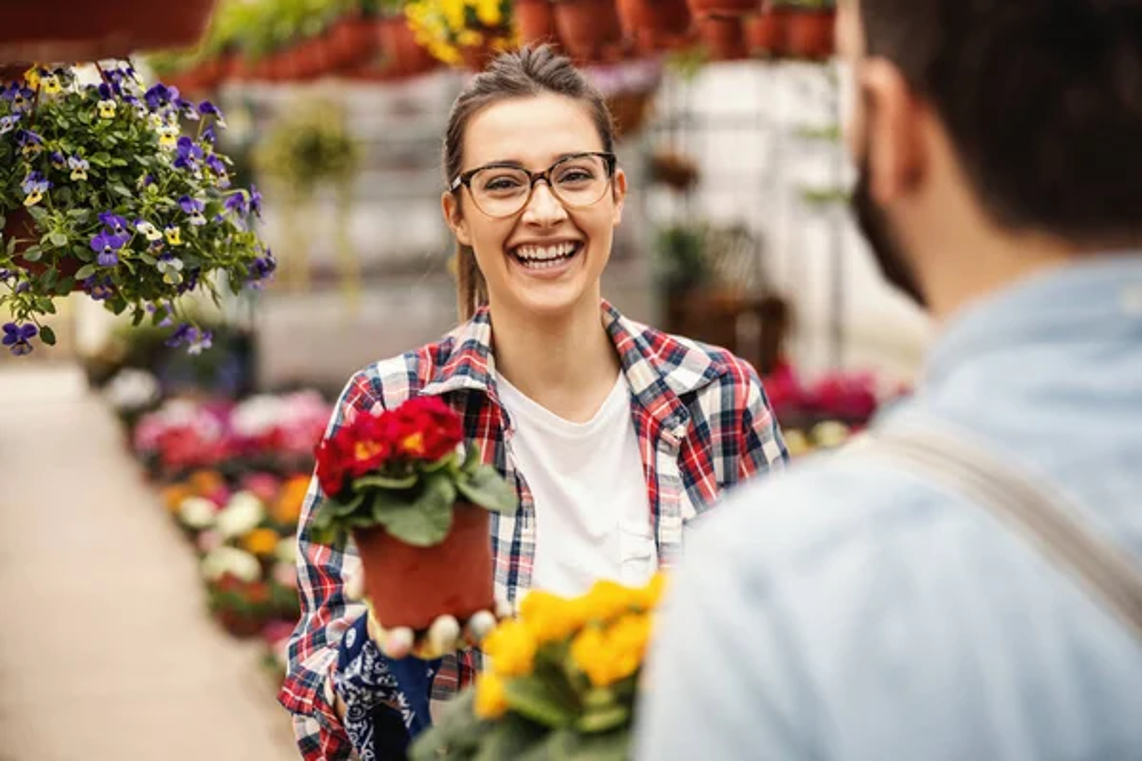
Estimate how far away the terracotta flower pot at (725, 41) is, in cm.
366.0
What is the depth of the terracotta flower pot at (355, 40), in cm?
539.8
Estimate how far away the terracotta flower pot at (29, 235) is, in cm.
167.9
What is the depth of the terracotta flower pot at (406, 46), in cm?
503.1
